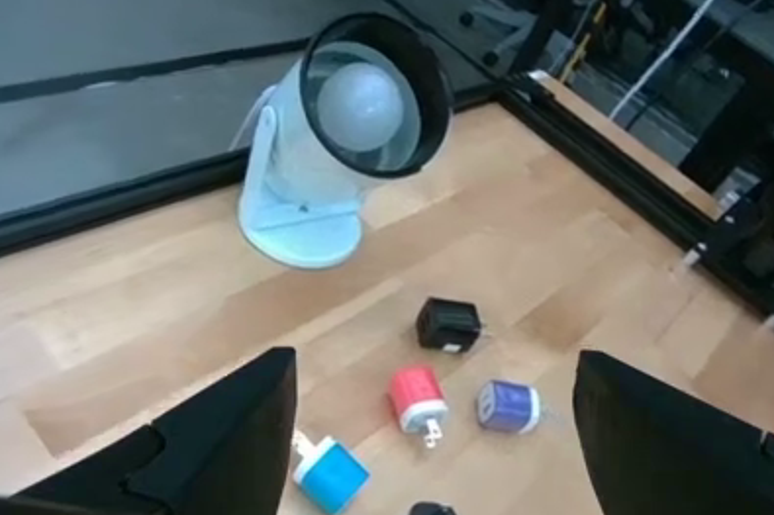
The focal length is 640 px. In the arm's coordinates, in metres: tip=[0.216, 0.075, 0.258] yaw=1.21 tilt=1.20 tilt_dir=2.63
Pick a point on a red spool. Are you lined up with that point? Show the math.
Red spool: at (418, 392)
Where the gripper would land if lowered straight down: below the image
Error right in the image ≈ 0.113 m
Error up in the image ≈ 0.186 m
Image right, in the arm's axes = (cos(yaw), sin(yaw)) = (cos(1.21), sin(1.21)) = (0.353, 0.936)
Image up, in the arm's axes = (-sin(yaw), cos(yaw)) = (-0.936, 0.353)
Move = error right · image right + error up · image up = 0.113 · (0.353, 0.936) + 0.186 · (-0.936, 0.353) = (-0.134, 0.171) m
Target = tip + move = (0.216, 0.075) + (-0.134, 0.171) = (0.082, 0.246) m
Length of the move = √((-0.134)² + 0.171²) = 0.217 m
Lined up (within 0.02 m)? 0.217 ≥ 0.02, so no
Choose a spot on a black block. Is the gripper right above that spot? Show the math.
Black block: at (447, 322)
Where the gripper would land if lowered straight down: below the image
Error right in the image ≈ 0.140 m
Error up in the image ≈ 0.255 m
Image right, in the arm's axes = (cos(yaw), sin(yaw)) = (cos(1.21), sin(1.21)) = (0.353, 0.936)
Image up, in the arm's axes = (-sin(yaw), cos(yaw)) = (-0.936, 0.353)
Move = error right · image right + error up · image up = 0.140 · (0.353, 0.936) + 0.255 · (-0.936, 0.353) = (-0.189, 0.221) m
Target = tip + move = (0.216, 0.075) + (-0.189, 0.221) = (0.027, 0.296) m
Length of the move = √((-0.189)² + 0.221²) = 0.291 m
Lined up (within 0.02 m)? 0.291 ≥ 0.02, so no
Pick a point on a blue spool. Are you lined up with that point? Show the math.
Blue spool: at (332, 476)
Where the gripper would land if lowered straight down: below the image
Error right in the image ≈ 0.056 m
Error up in the image ≈ 0.114 m
Image right, in the arm's axes = (cos(yaw), sin(yaw)) = (cos(1.21), sin(1.21)) = (0.353, 0.936)
Image up, in the arm's axes = (-sin(yaw), cos(yaw)) = (-0.936, 0.353)
Move = error right · image right + error up · image up = 0.056 · (0.353, 0.936) + 0.114 · (-0.936, 0.353) = (-0.087, 0.093) m
Target = tip + move = (0.216, 0.075) + (-0.087, 0.093) = (0.129, 0.168) m
Length of the move = √((-0.087)² + 0.093²) = 0.127 m
Lined up (within 0.02 m)? 0.127 ≥ 0.02, so no
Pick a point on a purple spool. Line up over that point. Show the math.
Purple spool: at (510, 408)
Where the gripper would land if lowered straight down: below the image
Error right in the image ≈ 0.185 m
Error up in the image ≈ 0.192 m
Image right, in the arm's axes = (cos(yaw), sin(yaw)) = (cos(1.21), sin(1.21)) = (0.353, 0.936)
Image up, in the arm's axes = (-sin(yaw), cos(yaw)) = (-0.936, 0.353)
Move = error right · image right + error up · image up = 0.185 · (0.353, 0.936) + 0.192 · (-0.936, 0.353) = (-0.114, 0.241) m
Target = tip + move = (0.216, 0.075) + (-0.114, 0.241) = (0.102, 0.316) m
Length of the move = √((-0.114)² + 0.241²) = 0.267 m
Lined up before moving (within 0.02 m)? 0.267 ≥ 0.02, so no
